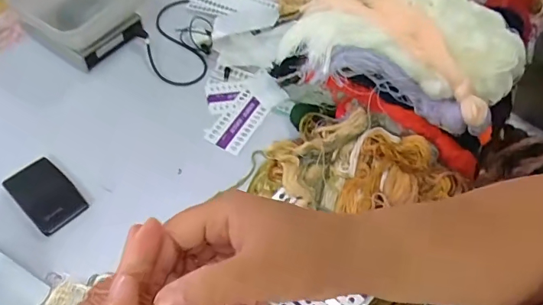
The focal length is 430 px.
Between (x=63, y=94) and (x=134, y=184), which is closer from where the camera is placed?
(x=134, y=184)

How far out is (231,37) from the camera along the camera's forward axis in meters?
1.021

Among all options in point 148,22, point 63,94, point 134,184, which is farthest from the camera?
point 148,22

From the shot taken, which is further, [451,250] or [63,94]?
[63,94]

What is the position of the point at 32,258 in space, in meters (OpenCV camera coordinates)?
(-0.410, 0.182, 0.731)

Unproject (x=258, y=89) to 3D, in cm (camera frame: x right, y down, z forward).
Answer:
(-2.9, -14.5, 97.3)

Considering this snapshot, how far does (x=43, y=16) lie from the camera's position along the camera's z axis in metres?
0.881

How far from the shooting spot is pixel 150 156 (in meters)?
0.861

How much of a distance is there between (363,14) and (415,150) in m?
0.296

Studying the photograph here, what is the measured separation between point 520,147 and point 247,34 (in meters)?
1.043

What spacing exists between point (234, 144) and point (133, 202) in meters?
0.234

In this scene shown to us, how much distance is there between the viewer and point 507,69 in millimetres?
778

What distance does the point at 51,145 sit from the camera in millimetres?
848

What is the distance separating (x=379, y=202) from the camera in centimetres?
77.7

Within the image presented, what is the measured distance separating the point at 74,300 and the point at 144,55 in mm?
546

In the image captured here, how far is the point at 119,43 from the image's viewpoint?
1003mm

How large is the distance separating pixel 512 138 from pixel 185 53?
116.3cm

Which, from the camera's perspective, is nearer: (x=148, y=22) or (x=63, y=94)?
(x=63, y=94)

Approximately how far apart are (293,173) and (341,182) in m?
0.091

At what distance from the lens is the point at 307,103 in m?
0.927

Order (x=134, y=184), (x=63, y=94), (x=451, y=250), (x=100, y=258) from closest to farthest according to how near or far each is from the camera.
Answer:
(x=451, y=250), (x=100, y=258), (x=134, y=184), (x=63, y=94)

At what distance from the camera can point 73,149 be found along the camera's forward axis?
2.782 ft

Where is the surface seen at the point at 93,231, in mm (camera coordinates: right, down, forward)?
(-324, 143, 777)
